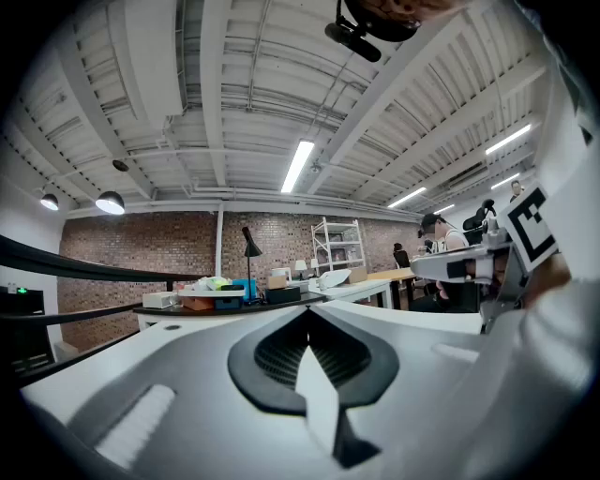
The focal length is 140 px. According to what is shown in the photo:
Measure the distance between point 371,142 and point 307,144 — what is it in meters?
1.462

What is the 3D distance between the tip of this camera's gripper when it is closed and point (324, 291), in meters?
0.966

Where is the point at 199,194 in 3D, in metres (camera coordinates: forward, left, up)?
(2.480, 2.149, 0.864)

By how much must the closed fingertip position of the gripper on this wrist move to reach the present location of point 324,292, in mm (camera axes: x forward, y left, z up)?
(864, -151, -353)

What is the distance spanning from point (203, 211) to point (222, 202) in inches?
19.44

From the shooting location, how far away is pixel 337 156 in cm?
209.4

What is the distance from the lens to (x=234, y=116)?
1506 mm

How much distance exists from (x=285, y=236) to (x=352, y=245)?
1.649 meters

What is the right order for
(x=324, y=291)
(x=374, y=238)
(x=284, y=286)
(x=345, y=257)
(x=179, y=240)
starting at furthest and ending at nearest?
(x=374, y=238) > (x=345, y=257) > (x=179, y=240) > (x=324, y=291) > (x=284, y=286)

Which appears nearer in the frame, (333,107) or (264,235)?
(333,107)

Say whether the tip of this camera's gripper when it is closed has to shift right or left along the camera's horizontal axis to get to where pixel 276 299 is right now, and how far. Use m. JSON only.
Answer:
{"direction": "left", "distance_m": 0.167}

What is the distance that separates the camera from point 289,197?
3160mm

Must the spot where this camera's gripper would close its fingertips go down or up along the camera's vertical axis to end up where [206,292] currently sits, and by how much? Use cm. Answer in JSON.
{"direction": "down", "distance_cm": 25.4}

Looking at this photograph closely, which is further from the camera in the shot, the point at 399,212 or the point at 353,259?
the point at 399,212

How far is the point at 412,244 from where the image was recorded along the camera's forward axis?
4981mm

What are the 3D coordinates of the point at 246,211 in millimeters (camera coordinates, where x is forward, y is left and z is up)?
(3083, 1304, 569)

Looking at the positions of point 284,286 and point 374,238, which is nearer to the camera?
point 284,286

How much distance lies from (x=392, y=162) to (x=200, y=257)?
4.629 metres

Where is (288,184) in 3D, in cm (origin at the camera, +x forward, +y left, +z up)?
(230.7, 24.8, 88.5)

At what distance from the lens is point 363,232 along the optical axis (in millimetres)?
4129

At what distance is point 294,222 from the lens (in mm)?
3458

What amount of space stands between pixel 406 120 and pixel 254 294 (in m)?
3.224

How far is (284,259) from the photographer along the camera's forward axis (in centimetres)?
311.4

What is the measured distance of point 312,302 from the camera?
83.7cm

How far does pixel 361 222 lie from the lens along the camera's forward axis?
4226 mm

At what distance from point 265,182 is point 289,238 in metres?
1.427

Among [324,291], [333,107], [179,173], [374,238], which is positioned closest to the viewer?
[324,291]
